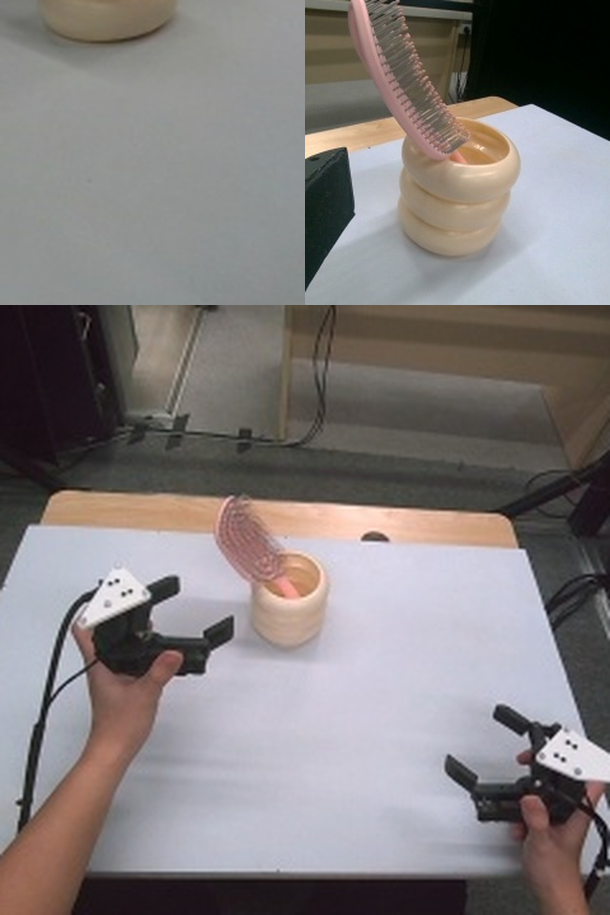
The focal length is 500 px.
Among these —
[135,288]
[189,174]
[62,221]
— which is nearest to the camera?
[135,288]

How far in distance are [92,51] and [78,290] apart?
19.5 cm

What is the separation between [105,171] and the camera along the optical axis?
227mm

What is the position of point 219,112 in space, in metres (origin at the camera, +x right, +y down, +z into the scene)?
(0.035, -0.021, 0.266)

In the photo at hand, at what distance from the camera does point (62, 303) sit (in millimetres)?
170

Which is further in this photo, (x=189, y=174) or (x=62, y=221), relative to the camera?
(x=189, y=174)

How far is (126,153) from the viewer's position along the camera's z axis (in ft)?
0.78

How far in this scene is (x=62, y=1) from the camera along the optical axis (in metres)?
0.33

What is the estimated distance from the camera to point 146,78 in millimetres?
299

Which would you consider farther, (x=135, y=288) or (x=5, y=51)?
(x=5, y=51)

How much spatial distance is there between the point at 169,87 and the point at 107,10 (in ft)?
0.25

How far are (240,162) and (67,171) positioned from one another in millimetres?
80

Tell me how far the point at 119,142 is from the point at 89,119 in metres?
0.03

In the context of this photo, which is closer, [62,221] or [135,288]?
[135,288]

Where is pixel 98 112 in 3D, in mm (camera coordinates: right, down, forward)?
(-30, -22, 268)

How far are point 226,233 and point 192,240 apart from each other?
14 millimetres

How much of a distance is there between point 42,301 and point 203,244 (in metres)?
0.06

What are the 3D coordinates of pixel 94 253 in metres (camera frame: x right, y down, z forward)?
(-0.022, 0.039, 0.188)

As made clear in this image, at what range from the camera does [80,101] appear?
0.915 ft

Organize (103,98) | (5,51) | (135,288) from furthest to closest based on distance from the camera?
(5,51) → (103,98) → (135,288)

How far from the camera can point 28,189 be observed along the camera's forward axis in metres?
0.22

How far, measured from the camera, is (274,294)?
0.568 ft

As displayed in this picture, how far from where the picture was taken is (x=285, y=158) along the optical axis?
0.23m
